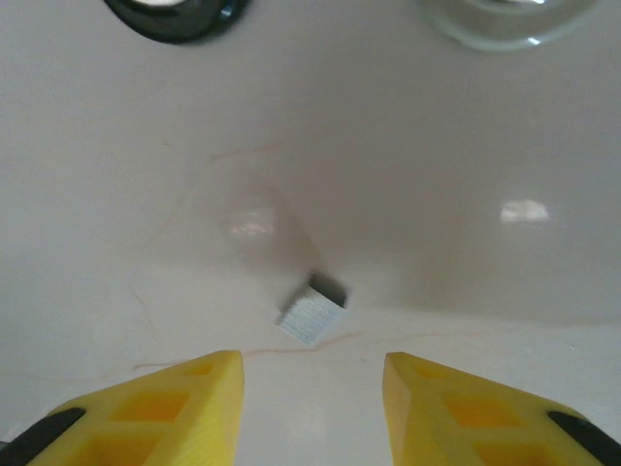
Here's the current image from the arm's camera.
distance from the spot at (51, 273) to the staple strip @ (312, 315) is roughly 95 mm
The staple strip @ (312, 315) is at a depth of 116 mm.
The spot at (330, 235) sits 102 mm from the camera.
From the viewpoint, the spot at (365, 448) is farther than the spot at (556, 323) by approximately 43 mm.
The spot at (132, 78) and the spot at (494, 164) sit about 88 mm from each other.
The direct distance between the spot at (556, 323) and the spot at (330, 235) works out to 63 mm.
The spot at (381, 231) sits 98 mm from the camera.
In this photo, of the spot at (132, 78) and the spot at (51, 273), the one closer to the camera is the spot at (132, 78).
